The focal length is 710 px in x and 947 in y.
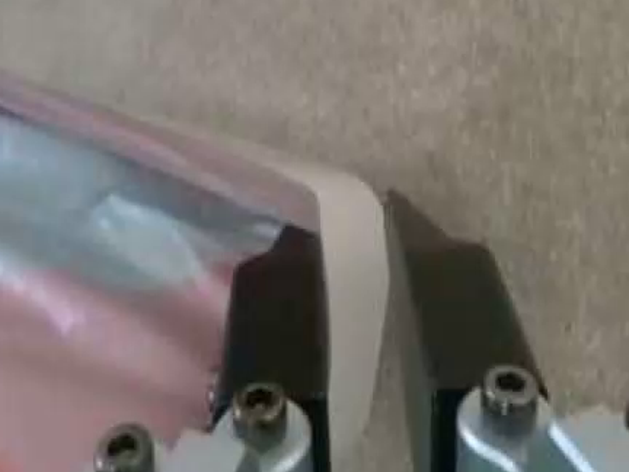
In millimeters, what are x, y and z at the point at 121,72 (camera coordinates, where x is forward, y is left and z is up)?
(551, 152, 97)

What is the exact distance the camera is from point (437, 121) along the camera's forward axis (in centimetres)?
45.5

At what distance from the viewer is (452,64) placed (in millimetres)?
461

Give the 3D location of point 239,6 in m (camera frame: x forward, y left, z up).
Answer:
(0.527, 0.057, 0.130)

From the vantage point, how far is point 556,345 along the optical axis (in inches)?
15.82

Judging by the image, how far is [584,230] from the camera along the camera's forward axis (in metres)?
0.410

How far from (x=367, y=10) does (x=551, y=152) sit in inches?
5.81

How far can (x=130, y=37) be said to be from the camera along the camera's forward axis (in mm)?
556

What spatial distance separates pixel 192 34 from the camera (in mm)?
536

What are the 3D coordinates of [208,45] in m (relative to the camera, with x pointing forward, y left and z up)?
(0.529, 0.080, 0.108)

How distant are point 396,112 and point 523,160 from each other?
0.279 feet

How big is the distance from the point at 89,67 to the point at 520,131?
338 millimetres

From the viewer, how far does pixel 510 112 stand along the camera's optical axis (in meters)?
0.441

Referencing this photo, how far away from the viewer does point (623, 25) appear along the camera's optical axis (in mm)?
430

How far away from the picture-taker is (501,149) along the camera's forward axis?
437 mm
